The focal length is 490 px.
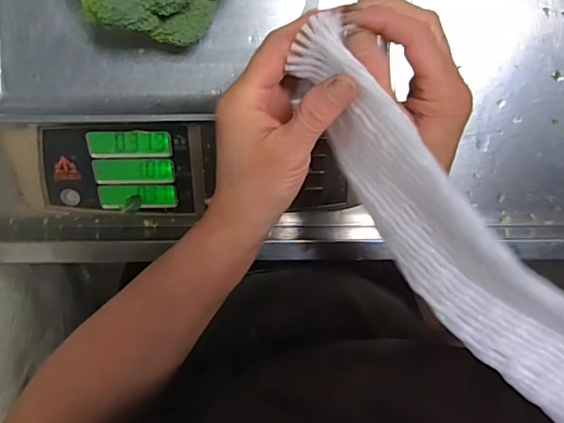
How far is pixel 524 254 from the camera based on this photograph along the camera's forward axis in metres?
0.510

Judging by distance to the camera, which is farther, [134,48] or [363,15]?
[134,48]

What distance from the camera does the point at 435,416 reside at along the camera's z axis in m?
0.258

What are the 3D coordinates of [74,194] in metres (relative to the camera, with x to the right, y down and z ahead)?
(-0.199, -0.020, 0.473)

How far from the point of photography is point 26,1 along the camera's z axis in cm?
37.2

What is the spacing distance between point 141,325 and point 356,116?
7.26 inches

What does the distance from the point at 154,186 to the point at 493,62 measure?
14.86 inches

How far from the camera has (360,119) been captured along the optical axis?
0.266m

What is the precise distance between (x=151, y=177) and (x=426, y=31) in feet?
0.971

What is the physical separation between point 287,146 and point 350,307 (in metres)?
0.188

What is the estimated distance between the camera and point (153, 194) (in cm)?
47.7

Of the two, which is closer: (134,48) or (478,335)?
(478,335)

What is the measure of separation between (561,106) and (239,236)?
1.403 feet

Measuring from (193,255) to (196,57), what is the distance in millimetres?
174

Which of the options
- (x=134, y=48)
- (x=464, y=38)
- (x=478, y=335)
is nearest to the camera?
(x=478, y=335)

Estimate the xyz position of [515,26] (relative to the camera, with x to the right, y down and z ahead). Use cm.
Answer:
(25.0, -20.0, 49.8)

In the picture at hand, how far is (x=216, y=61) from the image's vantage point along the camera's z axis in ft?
1.273

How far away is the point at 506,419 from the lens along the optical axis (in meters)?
0.250

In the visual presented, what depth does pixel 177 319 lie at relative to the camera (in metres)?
0.325

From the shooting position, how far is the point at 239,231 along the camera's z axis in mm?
289

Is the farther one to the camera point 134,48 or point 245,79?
point 134,48

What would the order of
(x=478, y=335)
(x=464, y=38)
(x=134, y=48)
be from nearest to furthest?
(x=478, y=335), (x=134, y=48), (x=464, y=38)

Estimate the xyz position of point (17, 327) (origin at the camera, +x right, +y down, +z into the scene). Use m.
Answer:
(-0.238, 0.100, 0.464)
